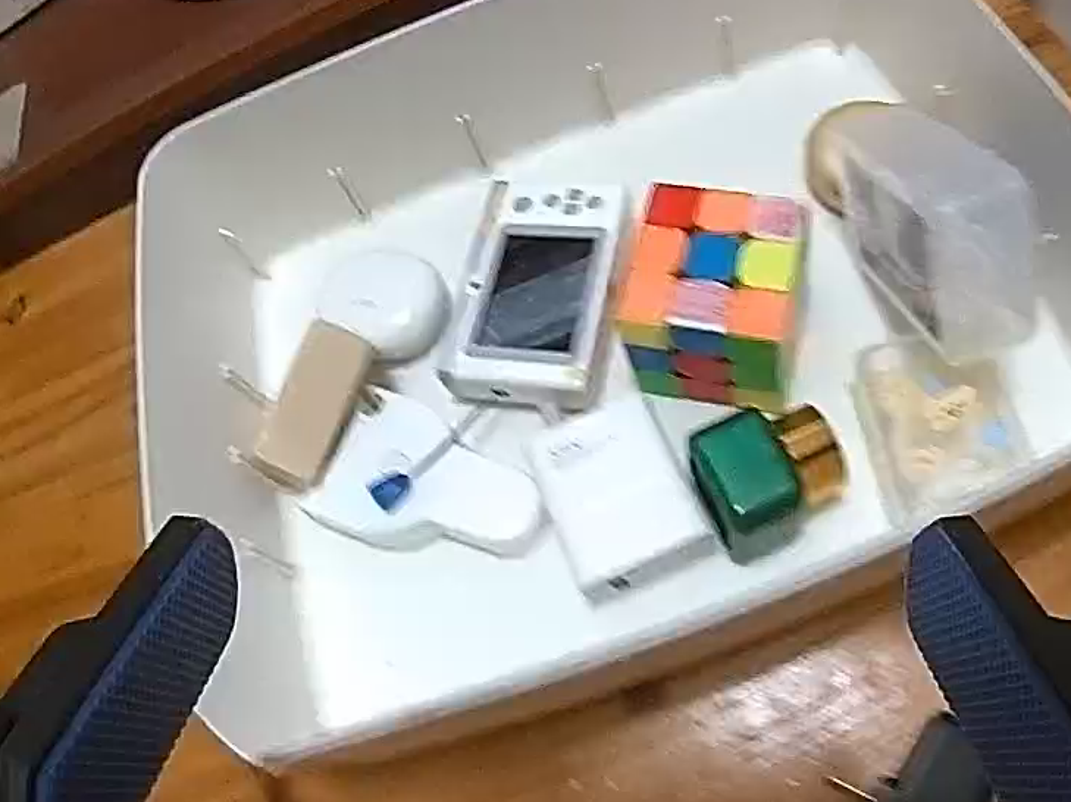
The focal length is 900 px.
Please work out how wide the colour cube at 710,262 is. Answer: Best guess: 5.4 cm.
